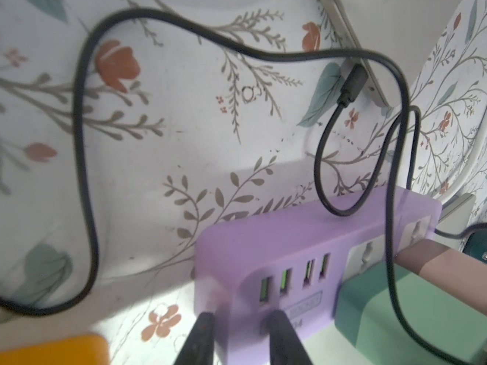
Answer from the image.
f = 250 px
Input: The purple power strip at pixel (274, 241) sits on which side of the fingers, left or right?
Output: right
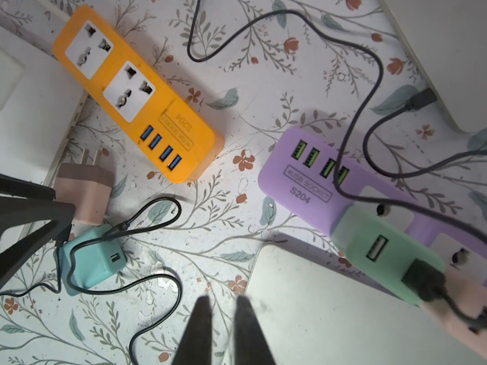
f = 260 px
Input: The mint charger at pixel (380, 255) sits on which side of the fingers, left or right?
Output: right
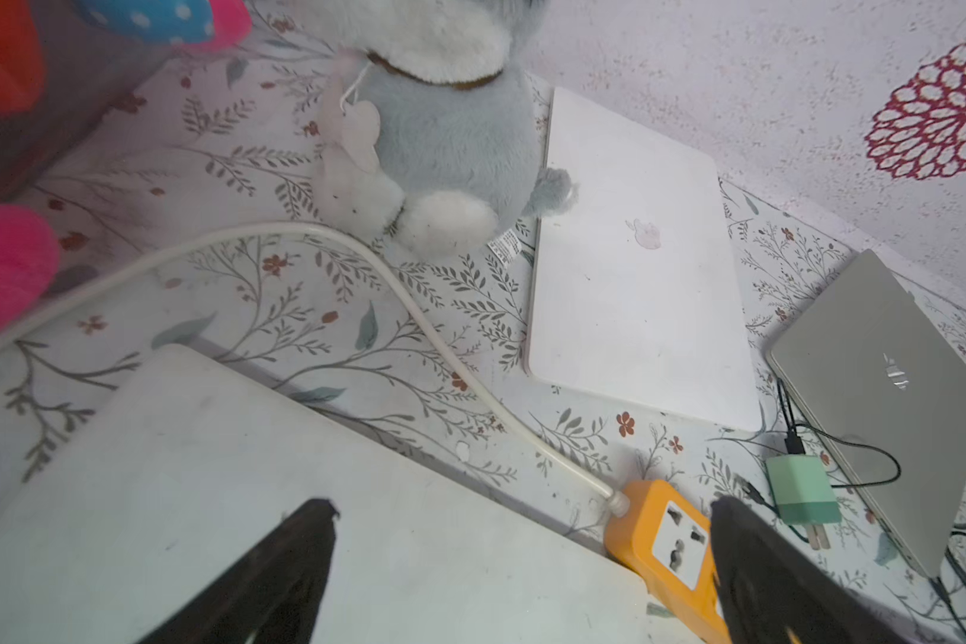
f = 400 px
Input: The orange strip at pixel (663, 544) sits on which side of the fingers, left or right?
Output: right
